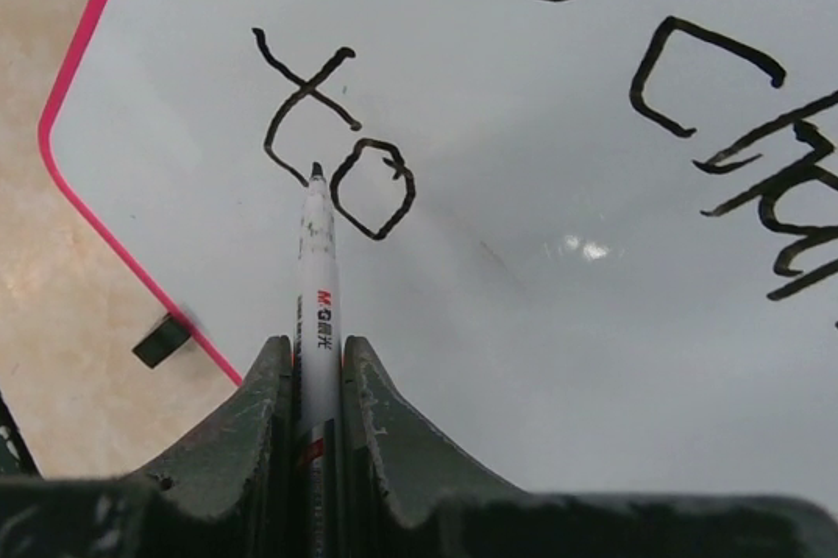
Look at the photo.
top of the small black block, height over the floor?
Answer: 3.7 centimetres
